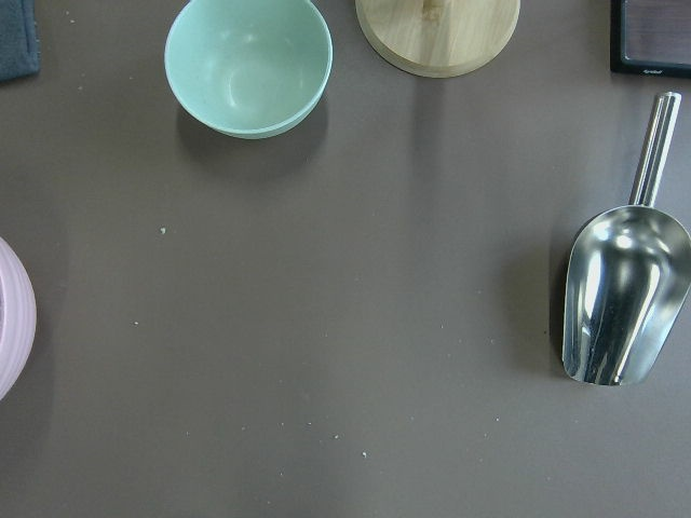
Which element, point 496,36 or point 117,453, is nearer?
point 117,453

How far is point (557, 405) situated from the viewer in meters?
0.42

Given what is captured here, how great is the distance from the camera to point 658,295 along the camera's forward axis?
401 mm

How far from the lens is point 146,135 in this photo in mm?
451

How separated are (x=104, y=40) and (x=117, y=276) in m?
0.22

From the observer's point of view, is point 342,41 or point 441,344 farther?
point 342,41

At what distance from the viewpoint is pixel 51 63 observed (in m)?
0.46

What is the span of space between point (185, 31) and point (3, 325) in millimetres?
262

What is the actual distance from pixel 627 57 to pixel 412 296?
0.948 feet

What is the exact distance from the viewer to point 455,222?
43.8 centimetres

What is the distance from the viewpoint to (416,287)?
43.0 cm

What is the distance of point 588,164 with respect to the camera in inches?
17.51

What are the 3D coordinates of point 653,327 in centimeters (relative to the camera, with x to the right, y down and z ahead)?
(24.8, 5.7, 40.2)

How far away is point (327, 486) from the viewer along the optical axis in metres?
0.41

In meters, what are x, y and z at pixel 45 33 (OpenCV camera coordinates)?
(-0.282, -0.210, 0.465)

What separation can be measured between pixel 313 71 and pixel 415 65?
3.75 inches

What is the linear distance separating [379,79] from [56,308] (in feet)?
1.14

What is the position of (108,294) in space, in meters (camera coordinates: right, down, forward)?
(-0.205, 0.032, 0.430)

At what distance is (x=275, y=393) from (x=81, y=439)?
16.5cm

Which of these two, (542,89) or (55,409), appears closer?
(55,409)

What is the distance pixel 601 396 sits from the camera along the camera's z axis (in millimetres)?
416
